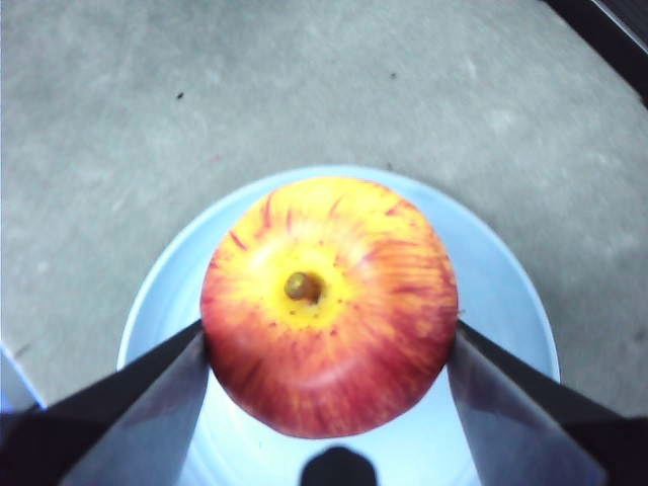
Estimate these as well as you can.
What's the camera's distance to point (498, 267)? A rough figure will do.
22cm
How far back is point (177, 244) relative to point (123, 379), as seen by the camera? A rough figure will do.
12cm
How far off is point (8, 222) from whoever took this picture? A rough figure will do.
24cm
